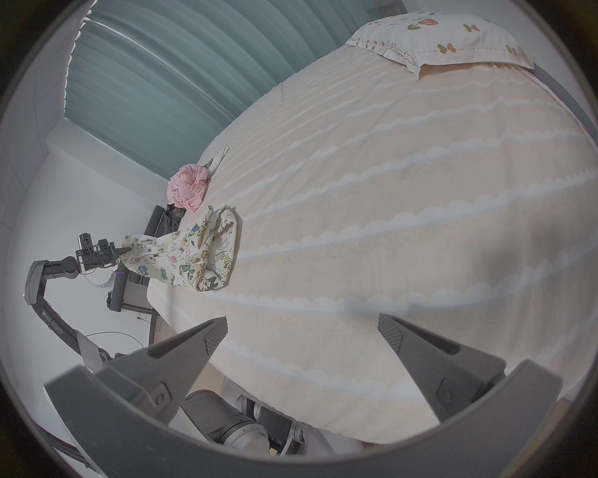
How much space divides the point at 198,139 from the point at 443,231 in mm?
2224

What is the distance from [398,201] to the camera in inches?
5.95

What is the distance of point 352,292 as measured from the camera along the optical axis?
149 mm

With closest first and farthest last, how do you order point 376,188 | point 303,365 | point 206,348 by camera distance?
1. point 206,348
2. point 303,365
3. point 376,188

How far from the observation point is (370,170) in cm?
18.5

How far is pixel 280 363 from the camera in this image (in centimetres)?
16.1

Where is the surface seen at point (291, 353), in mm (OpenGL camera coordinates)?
(-8, -128, -159)

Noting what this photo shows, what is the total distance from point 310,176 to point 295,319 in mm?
206

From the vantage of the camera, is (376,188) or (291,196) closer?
(376,188)

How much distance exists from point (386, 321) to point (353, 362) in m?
0.075

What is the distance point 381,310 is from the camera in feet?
0.416

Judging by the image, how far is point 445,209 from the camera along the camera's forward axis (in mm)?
119

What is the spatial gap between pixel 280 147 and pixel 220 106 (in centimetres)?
153.0

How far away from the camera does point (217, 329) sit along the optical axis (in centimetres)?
7.8

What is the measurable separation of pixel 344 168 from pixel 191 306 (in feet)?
1.431

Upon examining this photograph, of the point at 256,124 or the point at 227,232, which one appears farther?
the point at 256,124

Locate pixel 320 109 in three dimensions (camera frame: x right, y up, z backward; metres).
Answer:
(0.052, 0.311, -0.321)

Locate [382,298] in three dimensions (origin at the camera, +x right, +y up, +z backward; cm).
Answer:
(7.6, -5.3, -13.0)

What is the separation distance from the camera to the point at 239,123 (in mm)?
866

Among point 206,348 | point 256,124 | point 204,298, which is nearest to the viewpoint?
point 206,348

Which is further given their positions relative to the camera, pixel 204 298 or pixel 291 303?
pixel 204 298

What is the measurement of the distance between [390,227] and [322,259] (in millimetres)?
80

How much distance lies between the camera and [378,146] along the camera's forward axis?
18.9 centimetres
